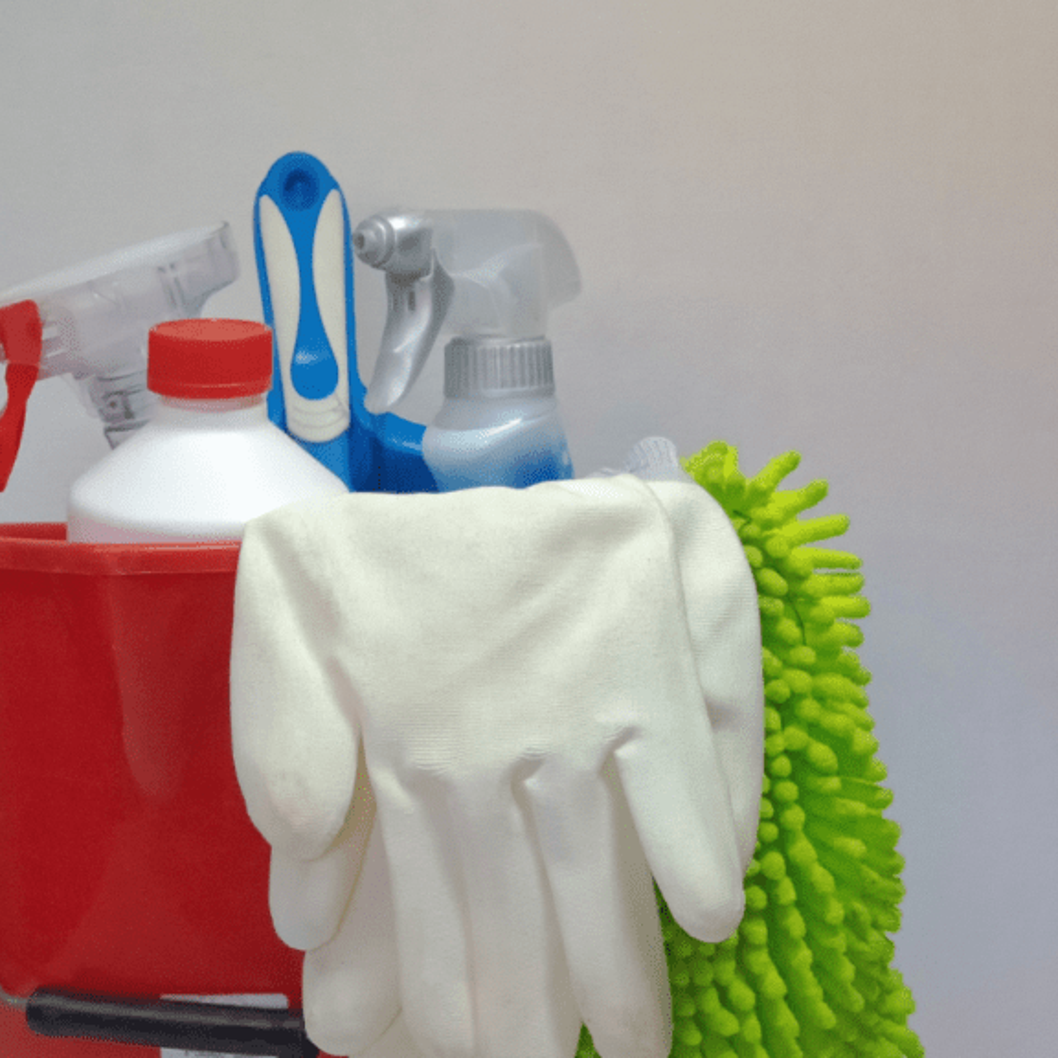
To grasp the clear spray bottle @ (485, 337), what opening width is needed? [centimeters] 7.7 cm
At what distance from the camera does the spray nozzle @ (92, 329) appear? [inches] 23.6 in
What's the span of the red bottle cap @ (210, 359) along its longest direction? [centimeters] 3.7 cm
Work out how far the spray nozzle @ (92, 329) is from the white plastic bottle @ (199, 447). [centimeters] 11.1 cm
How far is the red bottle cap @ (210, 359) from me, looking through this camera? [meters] 0.507 m
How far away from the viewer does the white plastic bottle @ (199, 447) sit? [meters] 0.510 m
